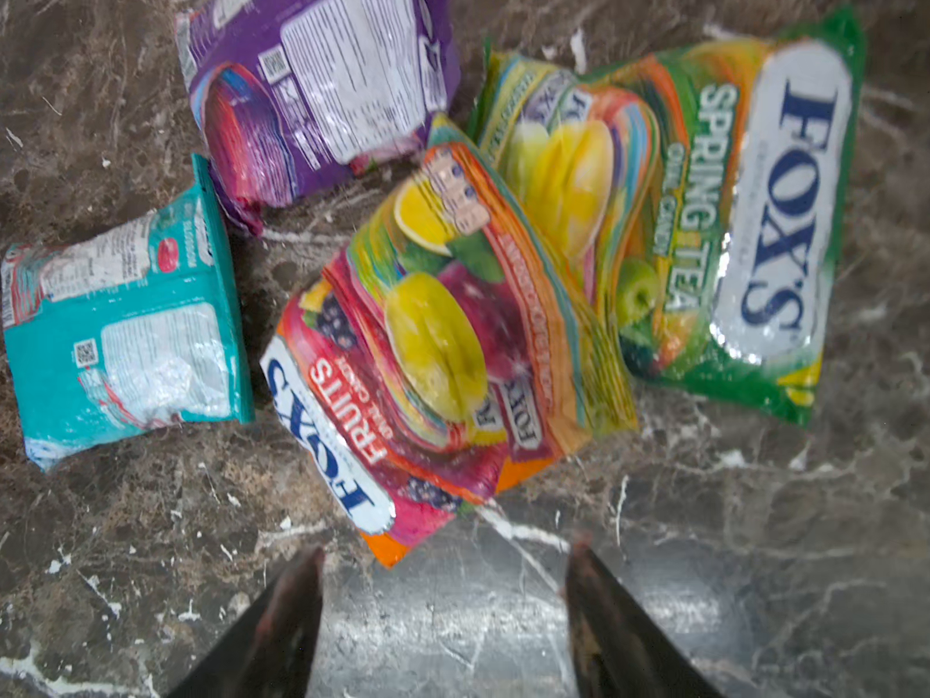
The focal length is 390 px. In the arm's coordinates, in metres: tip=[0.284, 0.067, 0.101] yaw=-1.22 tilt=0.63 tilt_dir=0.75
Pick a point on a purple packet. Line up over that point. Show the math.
Purple packet: at (317, 83)
Going straight down, the gripper lands at: (487, 500)
Offset right in the picture ≈ -0.074 m
Offset up in the picture ≈ 0.170 m
Picture right, in the arm's axes = (cos(yaw), sin(yaw)) = (cos(-1.22), sin(-1.22)) = (0.344, -0.939)
Picture up, in the arm's axes = (-sin(yaw), cos(yaw)) = (0.939, 0.344)
Move = offset right · picture right + offset up · picture up = -0.074 · (0.344, -0.939) + 0.170 · (0.939, 0.344) = (0.134, 0.128) m
New position = tip + move = (0.284, 0.067) + (0.134, 0.128) = (0.418, 0.195) m
Length of the move = √(0.134² + 0.128²) = 0.185 m
Lined up to begin with (within 0.02 m)? 0.185 ≥ 0.02, so no
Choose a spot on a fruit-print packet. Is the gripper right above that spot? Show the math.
Fruit-print packet: at (441, 364)
Going straight down, the gripper lands at: (487, 500)
Offset right in the picture ≈ -0.014 m
Offset up in the picture ≈ 0.050 m
Picture right, in the arm's axes = (cos(yaw), sin(yaw)) = (cos(-1.22), sin(-1.22)) = (0.344, -0.939)
Picture up, in the arm's axes = (-sin(yaw), cos(yaw)) = (0.939, 0.344)
Move = offset right · picture right + offset up · picture up = -0.014 · (0.344, -0.939) + 0.050 · (0.939, 0.344) = (0.042, 0.030) m
New position = tip + move = (0.284, 0.067) + (0.042, 0.030) = (0.326, 0.097) m
Length of the move = √(0.042² + 0.030²) = 0.052 m
Lined up (within 0.02 m)? 0.052 ≥ 0.02, so no
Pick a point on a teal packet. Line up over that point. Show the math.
Teal packet: at (120, 309)
Going straight down, the gripper lands at: (487, 500)
Offset right in the picture ≈ -0.192 m
Offset up in the picture ≈ 0.079 m
Picture right, in the arm's axes = (cos(yaw), sin(yaw)) = (cos(-1.22), sin(-1.22)) = (0.344, -0.939)
Picture up, in the arm's axes = (-sin(yaw), cos(yaw)) = (0.939, 0.344)
Move = offset right · picture right + offset up · picture up = -0.192 · (0.344, -0.939) + 0.079 · (0.939, 0.344) = (0.008, 0.207) m
New position = tip + move = (0.284, 0.067) + (0.008, 0.207) = (0.292, 0.274) m
Length of the move = √(0.008² + 0.207²) = 0.207 m
Lined up to begin with (within 0.02 m)? 0.207 ≥ 0.02, so no
